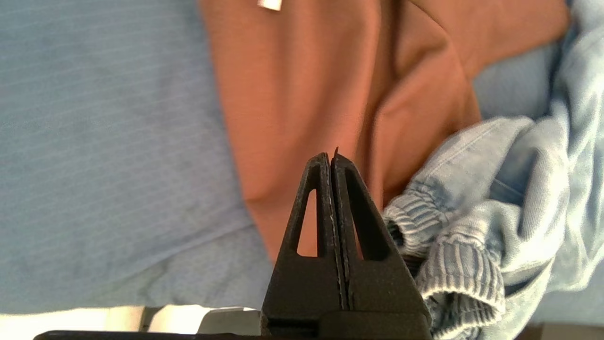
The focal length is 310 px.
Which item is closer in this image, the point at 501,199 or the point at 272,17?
the point at 272,17

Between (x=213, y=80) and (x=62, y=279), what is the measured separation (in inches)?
6.89

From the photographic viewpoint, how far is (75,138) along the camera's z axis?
196mm

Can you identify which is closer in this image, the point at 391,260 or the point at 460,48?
the point at 391,260

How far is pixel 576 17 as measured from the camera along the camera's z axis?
0.34m

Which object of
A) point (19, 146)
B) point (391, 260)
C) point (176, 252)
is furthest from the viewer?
point (176, 252)

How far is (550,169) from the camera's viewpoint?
0.24m

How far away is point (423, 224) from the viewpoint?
0.26 m

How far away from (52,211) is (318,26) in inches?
8.69

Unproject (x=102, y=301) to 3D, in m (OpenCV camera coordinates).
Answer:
(-0.154, 0.098, 0.233)

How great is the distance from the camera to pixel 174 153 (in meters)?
0.22

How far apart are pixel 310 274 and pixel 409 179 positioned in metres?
0.23

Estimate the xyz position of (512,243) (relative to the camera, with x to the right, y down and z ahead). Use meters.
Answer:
(0.158, 0.053, 0.233)

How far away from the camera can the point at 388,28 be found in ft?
0.81

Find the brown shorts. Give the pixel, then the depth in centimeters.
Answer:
(330,71), 23.0 centimeters

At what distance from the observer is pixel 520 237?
0.23m

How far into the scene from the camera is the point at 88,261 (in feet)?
0.70

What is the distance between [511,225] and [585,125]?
8.48 inches
